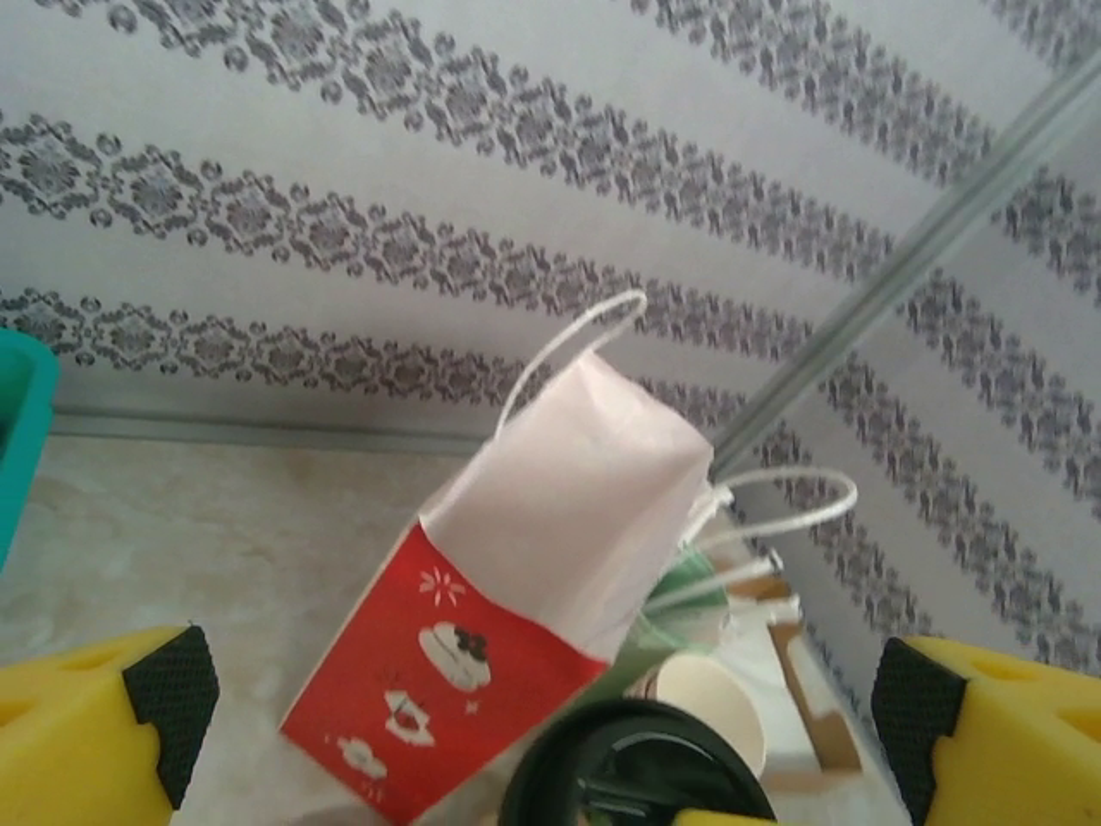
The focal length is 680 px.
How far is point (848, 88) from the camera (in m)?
0.593
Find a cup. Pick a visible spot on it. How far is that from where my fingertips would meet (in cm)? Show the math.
Where the fingertips would meet: at (544, 665), depth ≈ 9.4 cm
Cup: at (694, 684), depth ≈ 46.5 cm
Ahead = object depth - fingertip depth = 46.5 - 9.4 = 37.1 cm
Right of the fingertips ≈ 10.6 cm
Down from the fingertips ≈ 14.9 cm
Total distance = √(ahead² + right² + down²) = √(37.1² + 10.6² + 14.9²) = 41.4 cm
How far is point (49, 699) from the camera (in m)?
0.070
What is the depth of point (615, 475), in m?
0.504
